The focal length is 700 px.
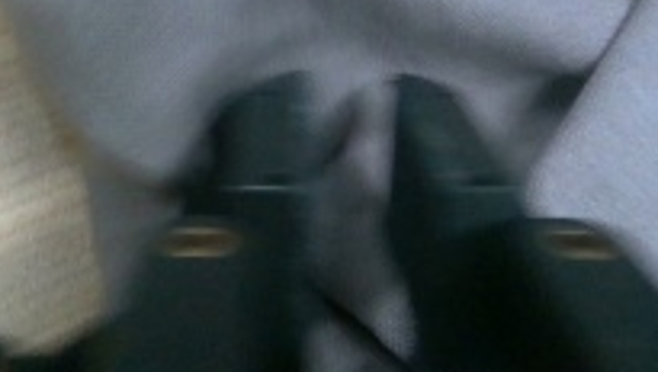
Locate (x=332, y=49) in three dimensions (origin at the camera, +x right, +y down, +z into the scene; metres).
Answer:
(0.000, -0.021, 0.108)

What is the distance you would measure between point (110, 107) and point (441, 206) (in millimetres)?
46

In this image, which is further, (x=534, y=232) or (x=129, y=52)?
(x=129, y=52)

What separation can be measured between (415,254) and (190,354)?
34 millimetres

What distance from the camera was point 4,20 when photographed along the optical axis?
0.10 m

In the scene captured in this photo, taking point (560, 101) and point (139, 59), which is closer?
point (139, 59)

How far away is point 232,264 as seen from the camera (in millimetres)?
69

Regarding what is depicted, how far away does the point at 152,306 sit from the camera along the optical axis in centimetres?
6.3

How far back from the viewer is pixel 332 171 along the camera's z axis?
99 millimetres

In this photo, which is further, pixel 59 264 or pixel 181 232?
pixel 59 264

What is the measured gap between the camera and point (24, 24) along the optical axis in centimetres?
9.4

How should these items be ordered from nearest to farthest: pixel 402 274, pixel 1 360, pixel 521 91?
pixel 1 360 < pixel 402 274 < pixel 521 91

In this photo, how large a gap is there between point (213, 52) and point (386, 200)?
32mm

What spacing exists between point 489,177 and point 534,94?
1.57 inches

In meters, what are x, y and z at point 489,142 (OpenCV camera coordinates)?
(0.019, -0.005, 0.086)

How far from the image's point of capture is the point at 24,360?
0.06 meters

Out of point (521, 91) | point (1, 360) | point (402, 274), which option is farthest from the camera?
point (521, 91)

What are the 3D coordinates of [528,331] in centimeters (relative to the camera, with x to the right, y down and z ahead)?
(1.8, 1.3, 6.8)

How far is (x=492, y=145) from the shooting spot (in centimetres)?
8.5

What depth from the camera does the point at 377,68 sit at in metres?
0.11

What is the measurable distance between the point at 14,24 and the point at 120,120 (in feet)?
0.08

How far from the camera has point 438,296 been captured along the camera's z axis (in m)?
0.08
